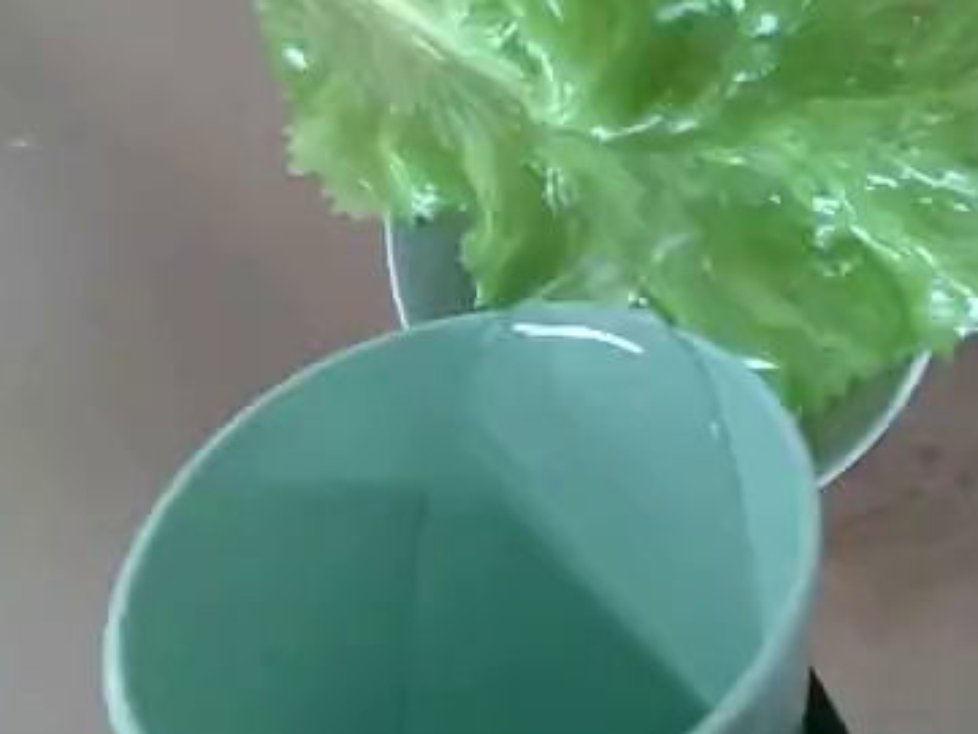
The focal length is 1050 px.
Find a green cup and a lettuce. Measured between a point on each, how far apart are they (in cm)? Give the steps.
Green cup: pixel (467, 621), depth ≈ 15.3 cm
Lettuce: pixel (673, 153), depth ≈ 19.0 cm
Offset in the image plane ≈ 8.0 cm
Depth offset = 19.0 - 15.3 = 3.7 cm
Total distance = √(offset in the image plane² + depth offset²) = √(8.0² + 3.7²) = 8.8 cm
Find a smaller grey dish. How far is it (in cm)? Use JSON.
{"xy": [862, 423], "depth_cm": 18.7}
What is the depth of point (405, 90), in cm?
21.3
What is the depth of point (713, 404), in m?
0.127
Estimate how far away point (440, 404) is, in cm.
14.1
